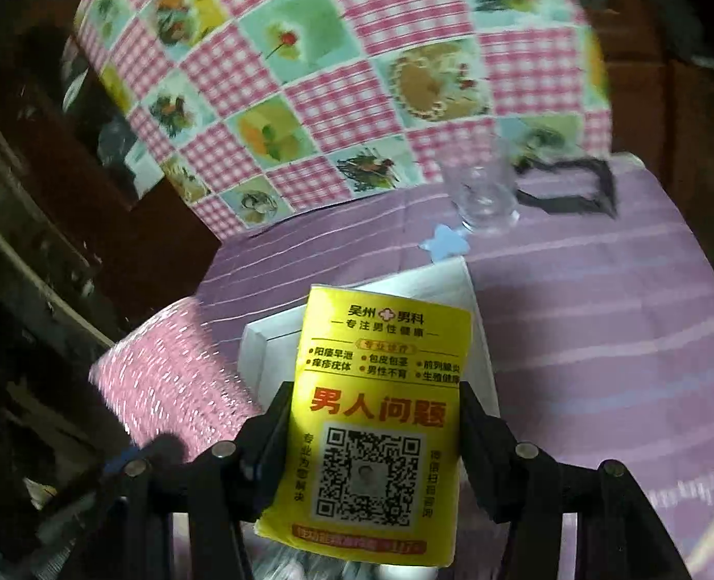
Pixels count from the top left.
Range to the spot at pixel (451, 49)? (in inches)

Its depth is about 10.4 in.

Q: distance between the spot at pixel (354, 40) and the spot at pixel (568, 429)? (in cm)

42.4 cm or so.

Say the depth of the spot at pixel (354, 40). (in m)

I'd estimate 0.274 m.

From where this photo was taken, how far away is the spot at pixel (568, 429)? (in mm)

It's roughly 179 mm from the lens.

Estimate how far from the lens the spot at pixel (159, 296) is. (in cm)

104.3 cm, roughly.

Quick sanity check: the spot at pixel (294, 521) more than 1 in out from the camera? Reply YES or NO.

YES

